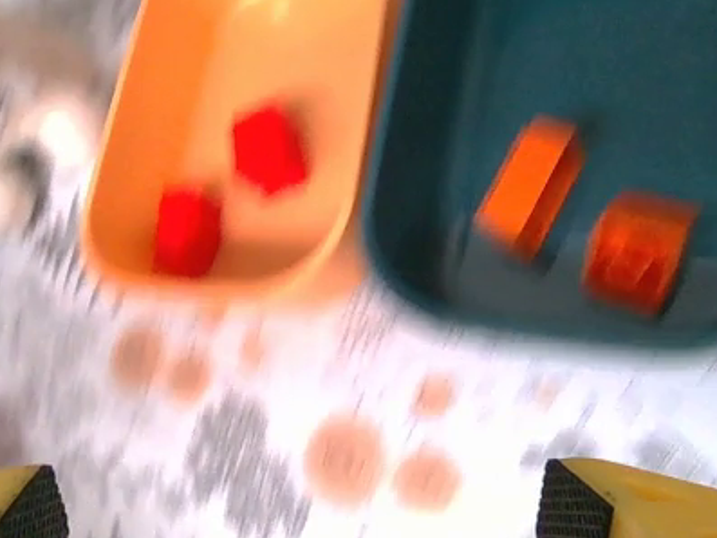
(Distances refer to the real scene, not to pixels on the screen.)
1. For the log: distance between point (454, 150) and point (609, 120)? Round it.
About 7 cm.
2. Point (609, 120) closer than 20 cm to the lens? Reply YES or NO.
NO.
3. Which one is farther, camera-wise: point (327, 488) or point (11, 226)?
Point (11, 226).
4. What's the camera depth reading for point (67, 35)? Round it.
About 54 cm.
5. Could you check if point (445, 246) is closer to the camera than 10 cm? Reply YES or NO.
NO.
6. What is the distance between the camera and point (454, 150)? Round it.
About 36 cm.
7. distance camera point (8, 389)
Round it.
About 45 cm.
